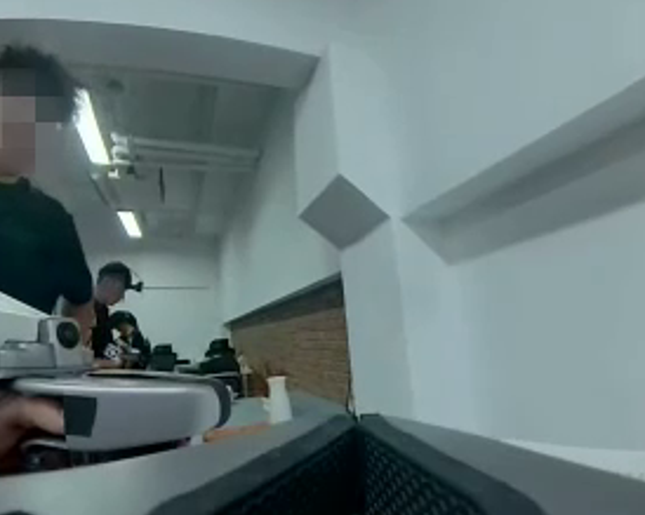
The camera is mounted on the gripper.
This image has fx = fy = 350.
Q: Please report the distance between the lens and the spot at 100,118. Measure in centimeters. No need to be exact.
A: 254
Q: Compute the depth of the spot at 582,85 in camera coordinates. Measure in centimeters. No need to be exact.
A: 48
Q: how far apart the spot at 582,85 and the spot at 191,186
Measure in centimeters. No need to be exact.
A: 460
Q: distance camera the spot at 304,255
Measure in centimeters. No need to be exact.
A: 200
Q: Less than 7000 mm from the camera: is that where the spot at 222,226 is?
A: yes
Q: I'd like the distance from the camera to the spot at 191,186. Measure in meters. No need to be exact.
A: 4.50
